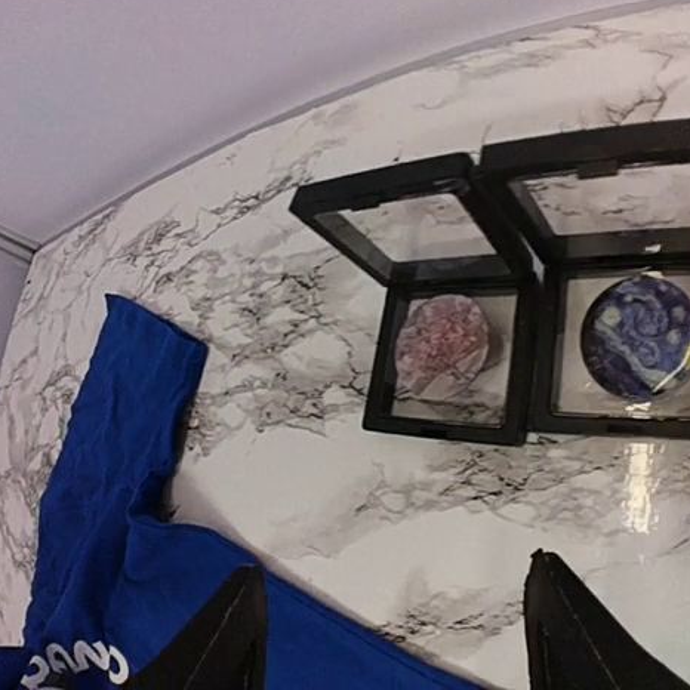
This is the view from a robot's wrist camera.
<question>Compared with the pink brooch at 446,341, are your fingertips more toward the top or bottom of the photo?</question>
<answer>bottom</answer>
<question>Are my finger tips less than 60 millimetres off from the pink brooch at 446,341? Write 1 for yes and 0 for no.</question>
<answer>0</answer>
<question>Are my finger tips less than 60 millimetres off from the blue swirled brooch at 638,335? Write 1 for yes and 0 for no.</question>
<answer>0</answer>
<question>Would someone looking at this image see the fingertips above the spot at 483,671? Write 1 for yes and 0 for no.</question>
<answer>1</answer>
